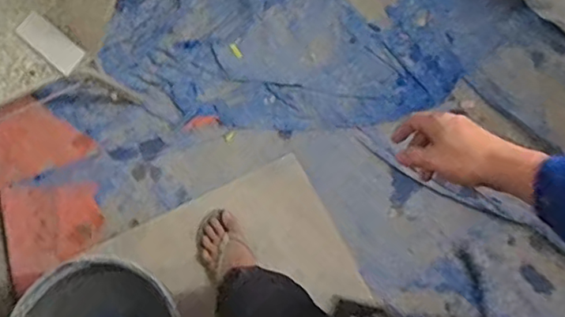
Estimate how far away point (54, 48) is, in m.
1.11
